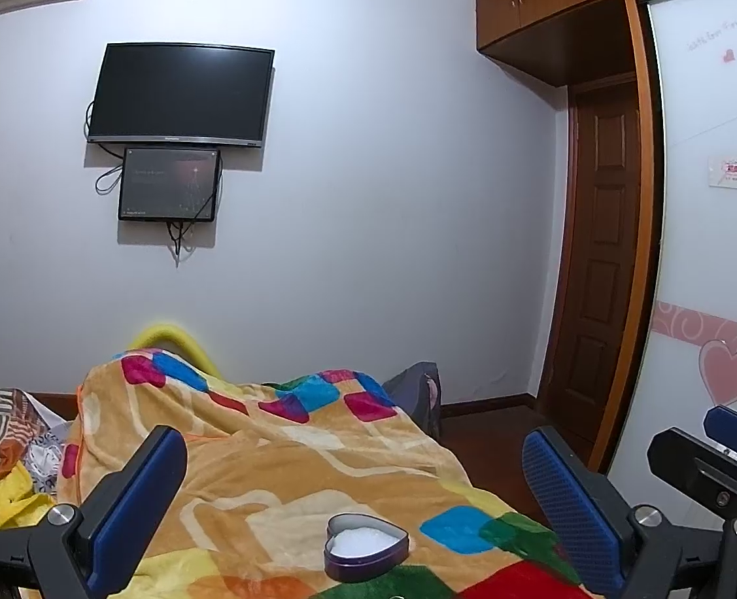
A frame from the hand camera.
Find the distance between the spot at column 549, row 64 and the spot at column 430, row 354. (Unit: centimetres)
175.8 centimetres or so.
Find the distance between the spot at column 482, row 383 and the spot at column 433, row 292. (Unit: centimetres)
67.8 centimetres or so.
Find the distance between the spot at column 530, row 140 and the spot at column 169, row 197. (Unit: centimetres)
191.9 centimetres or so.
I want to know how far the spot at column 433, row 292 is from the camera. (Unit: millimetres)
Maybe 1990 millimetres.
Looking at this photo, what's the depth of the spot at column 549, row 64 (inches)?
About 70.8 inches from the camera.
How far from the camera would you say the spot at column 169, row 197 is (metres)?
The spot at column 169, row 197 sits about 1.375 metres away.
